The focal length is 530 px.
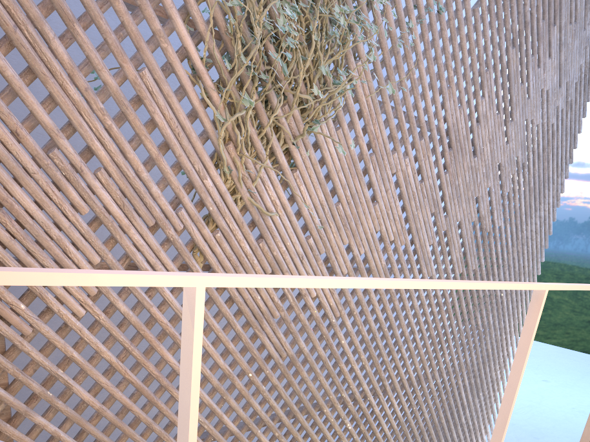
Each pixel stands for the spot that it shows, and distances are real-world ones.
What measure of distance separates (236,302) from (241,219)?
0.33 m

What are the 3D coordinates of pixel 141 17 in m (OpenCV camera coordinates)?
(-0.47, -0.57, 1.96)

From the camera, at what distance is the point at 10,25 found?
1610 millimetres

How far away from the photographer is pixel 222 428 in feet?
8.05

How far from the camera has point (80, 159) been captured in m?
1.75

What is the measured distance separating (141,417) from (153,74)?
1.14 m

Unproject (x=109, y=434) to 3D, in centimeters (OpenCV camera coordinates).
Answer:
(-71, 77, 188)

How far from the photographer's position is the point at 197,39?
2.12 m

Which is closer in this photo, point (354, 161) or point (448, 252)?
point (354, 161)

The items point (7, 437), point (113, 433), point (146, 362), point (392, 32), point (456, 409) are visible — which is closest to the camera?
point (7, 437)

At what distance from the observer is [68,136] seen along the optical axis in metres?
1.78

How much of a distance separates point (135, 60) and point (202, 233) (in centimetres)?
55

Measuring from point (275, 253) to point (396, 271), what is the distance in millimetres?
1007

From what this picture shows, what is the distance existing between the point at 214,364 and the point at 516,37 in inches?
108

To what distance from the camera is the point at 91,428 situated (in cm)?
176

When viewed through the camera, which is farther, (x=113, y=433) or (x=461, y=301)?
(x=461, y=301)

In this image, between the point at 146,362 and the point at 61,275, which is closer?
the point at 61,275

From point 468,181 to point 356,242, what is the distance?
3.72ft

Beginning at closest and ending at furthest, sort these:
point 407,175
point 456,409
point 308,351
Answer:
point 308,351, point 407,175, point 456,409

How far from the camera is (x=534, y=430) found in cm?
566

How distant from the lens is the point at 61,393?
69.3 inches

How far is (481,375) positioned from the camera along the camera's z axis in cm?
446

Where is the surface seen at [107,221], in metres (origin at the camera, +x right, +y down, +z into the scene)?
(-0.60, 0.00, 1.81)
